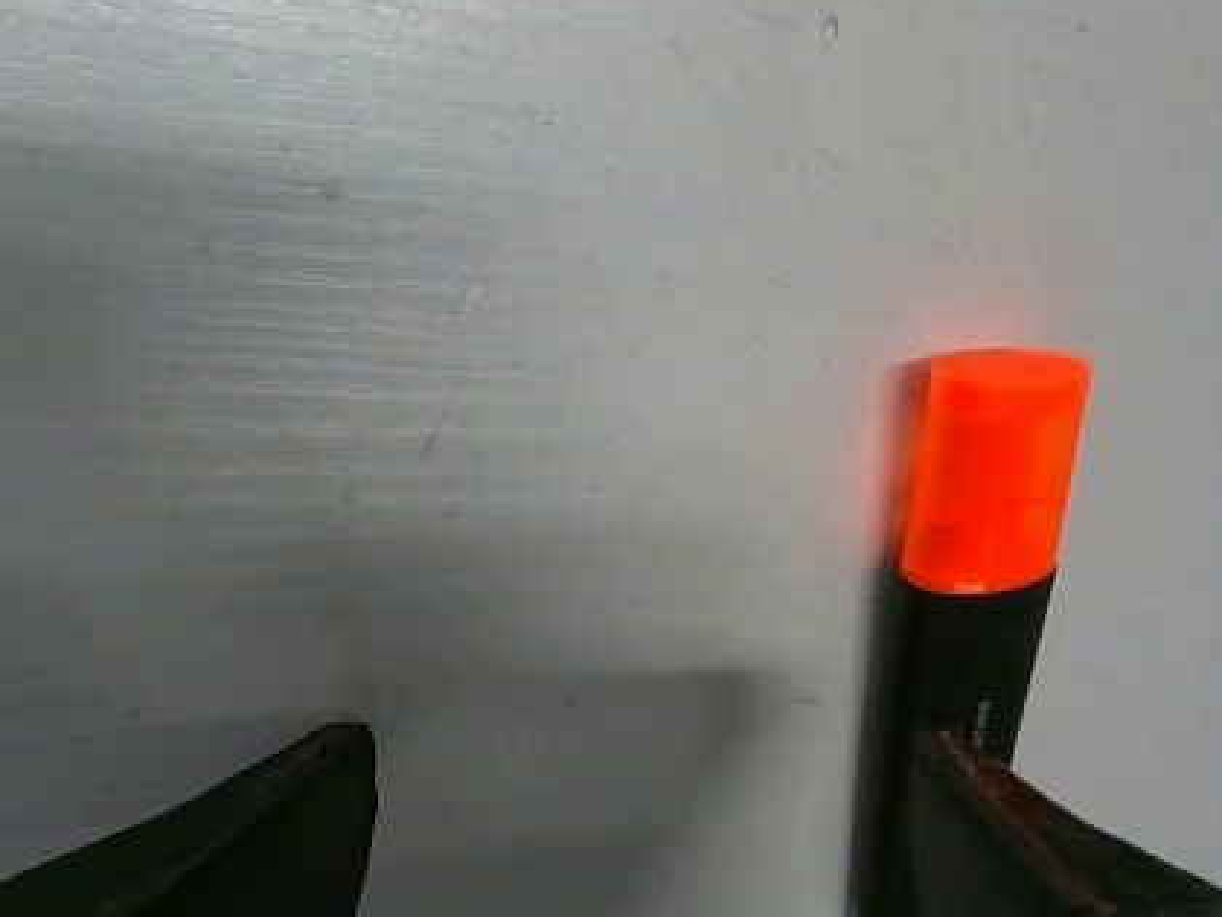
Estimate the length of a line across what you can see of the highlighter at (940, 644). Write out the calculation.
Physical span: about 2.5 cm
Endpoints: (880, 633), (1035, 662)
Span in pixels = sqrt((1035 - 880)^2 + (662 - 633)^2) = 158 px
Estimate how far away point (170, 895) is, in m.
0.092
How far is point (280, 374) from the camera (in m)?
0.128
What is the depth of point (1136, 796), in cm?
23.7
